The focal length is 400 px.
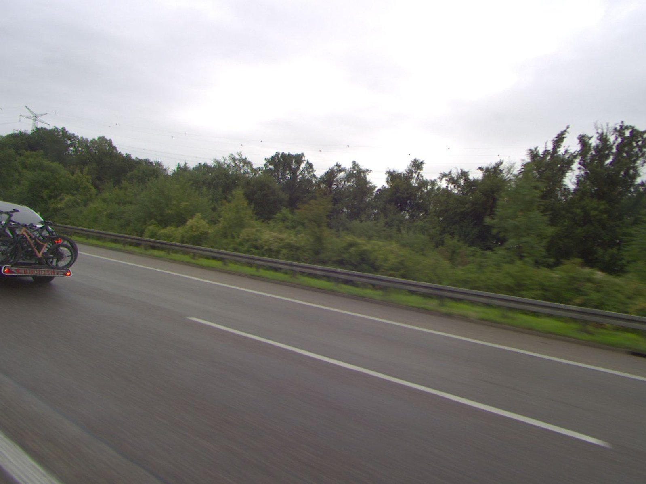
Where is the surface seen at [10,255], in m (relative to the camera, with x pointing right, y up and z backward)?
(-5.05, -0.21, -6.75)

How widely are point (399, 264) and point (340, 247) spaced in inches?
115

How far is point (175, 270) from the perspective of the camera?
14.9 metres

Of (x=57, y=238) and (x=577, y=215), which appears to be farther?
(x=577, y=215)

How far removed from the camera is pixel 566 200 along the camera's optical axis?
4383 centimetres

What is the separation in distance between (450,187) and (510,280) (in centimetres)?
5259

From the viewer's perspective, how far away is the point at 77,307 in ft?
22.0

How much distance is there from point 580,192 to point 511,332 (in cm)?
4272

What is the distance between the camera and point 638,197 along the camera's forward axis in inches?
1589

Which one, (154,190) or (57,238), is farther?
(154,190)

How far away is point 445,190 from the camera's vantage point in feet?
208

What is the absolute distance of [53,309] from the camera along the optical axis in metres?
6.51

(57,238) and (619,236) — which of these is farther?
(619,236)

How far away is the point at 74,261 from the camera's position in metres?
6.92

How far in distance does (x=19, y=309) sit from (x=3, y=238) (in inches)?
42.3

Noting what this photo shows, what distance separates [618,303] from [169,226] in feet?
79.9

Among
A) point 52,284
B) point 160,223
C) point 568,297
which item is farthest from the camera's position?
point 160,223

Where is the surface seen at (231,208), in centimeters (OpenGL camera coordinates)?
(-639, 224, -2846)

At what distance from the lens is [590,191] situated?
4235cm

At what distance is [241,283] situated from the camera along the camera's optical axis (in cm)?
1349

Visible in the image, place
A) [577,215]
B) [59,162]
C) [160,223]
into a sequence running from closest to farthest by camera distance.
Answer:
1. [160,223]
2. [59,162]
3. [577,215]

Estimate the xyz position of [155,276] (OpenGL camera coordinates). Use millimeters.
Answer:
(-5020, -1023, -12287)

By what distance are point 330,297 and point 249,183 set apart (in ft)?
161
